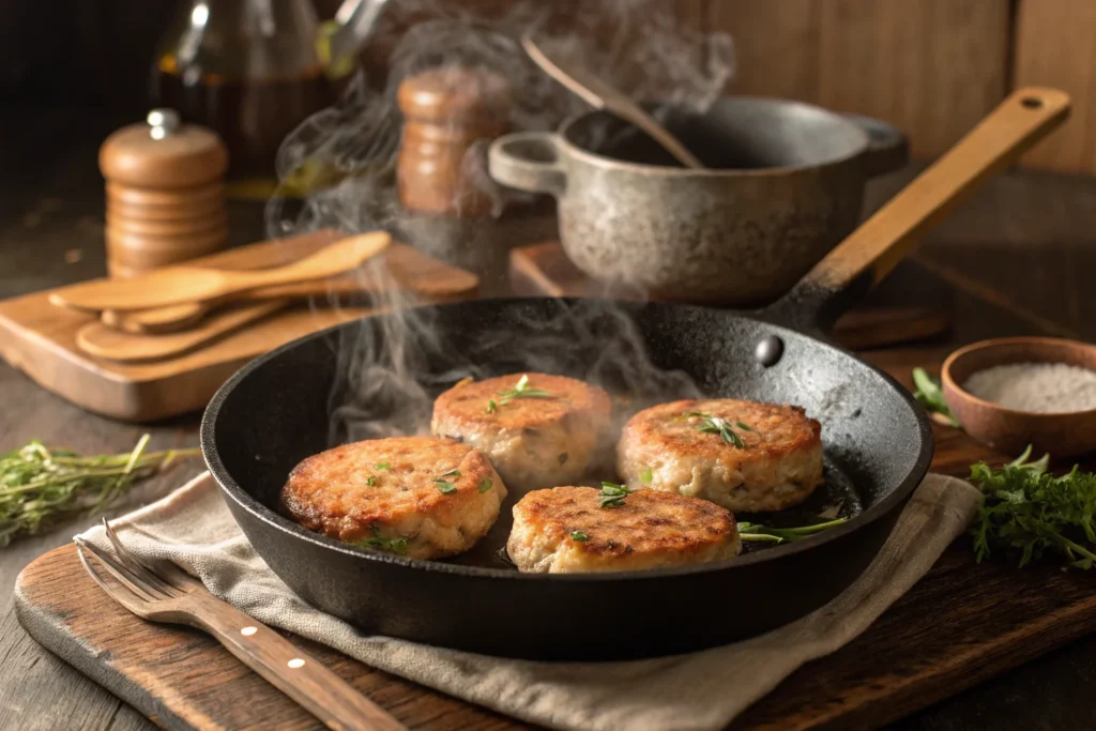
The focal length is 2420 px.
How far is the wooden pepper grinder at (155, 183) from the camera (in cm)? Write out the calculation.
Opposite edges: (160, 110), (160, 267)
Physical span ≈ 7.6 cm
Apparent span = 267 - 110 = 157 px
Distance from the camera = focal length × physical span / apparent span = 2420 × 7.6 / 157 = 117.1 cm
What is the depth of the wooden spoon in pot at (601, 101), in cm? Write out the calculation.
Opposite edges: (521, 44), (700, 160)
Physical span ≈ 10.1 cm
Apparent span = √((700 - 521)² + (160 - 44)²) = 213 px
Distance from the camera = focal length × physical span / apparent span = 2420 × 10.1 / 213 = 114.8 cm
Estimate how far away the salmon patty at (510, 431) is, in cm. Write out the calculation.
Opposite edges: (431, 431), (610, 431)
Physical span ≈ 7.0 cm
Apparent span = 610 - 431 = 179 px
Distance from the camera = focal length × physical span / apparent span = 2420 × 7.0 / 179 = 94.6 cm
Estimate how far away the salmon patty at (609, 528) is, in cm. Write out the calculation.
Opposite edges: (507, 538), (737, 525)
Physical span ≈ 8.0 cm
Apparent span = √((737 - 507)² + (538 - 525)²) = 230 px
Distance from the camera = focal length × physical span / apparent span = 2420 × 8.0 / 230 = 84.2 cm
